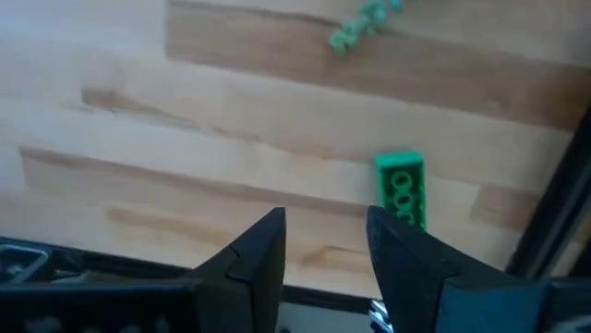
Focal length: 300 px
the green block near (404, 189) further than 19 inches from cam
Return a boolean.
False
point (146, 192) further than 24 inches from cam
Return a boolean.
False
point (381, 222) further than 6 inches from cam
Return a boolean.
False
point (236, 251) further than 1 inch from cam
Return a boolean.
True
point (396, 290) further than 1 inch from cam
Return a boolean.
True
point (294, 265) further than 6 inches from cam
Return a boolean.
True
